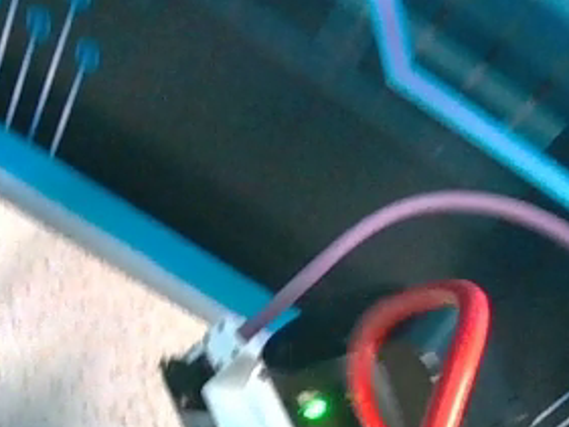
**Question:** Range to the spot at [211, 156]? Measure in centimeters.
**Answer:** 57.5 cm

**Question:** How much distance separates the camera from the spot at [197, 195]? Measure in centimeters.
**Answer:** 59.7 cm

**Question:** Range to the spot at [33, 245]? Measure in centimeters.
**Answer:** 54.7 cm

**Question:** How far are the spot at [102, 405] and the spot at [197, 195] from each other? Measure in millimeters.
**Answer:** 177 mm

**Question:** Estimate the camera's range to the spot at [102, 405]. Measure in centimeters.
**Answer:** 48.6 cm

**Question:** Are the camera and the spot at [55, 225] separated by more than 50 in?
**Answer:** no

